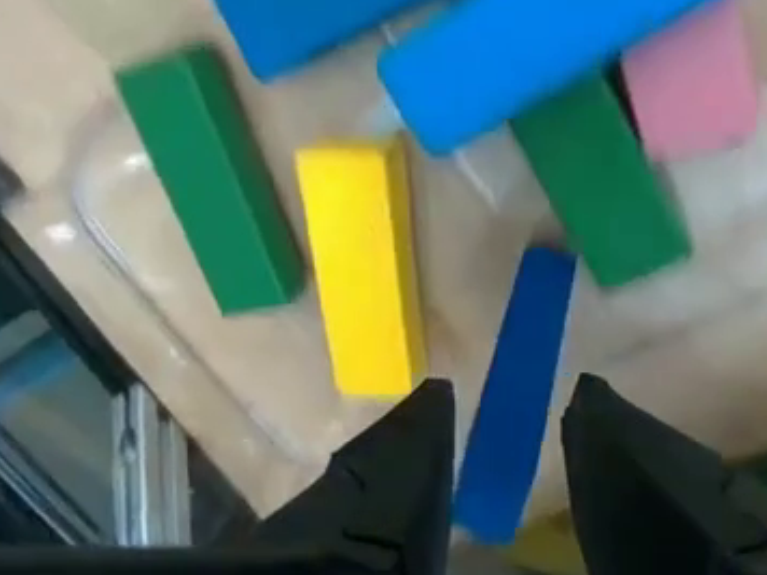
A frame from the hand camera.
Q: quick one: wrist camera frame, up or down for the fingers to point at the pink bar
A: The answer is up.
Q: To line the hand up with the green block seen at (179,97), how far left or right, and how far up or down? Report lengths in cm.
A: Move 8.3 cm left and 3.7 cm up.
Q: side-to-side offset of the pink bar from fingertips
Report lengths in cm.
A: Something like 4.0 cm right.
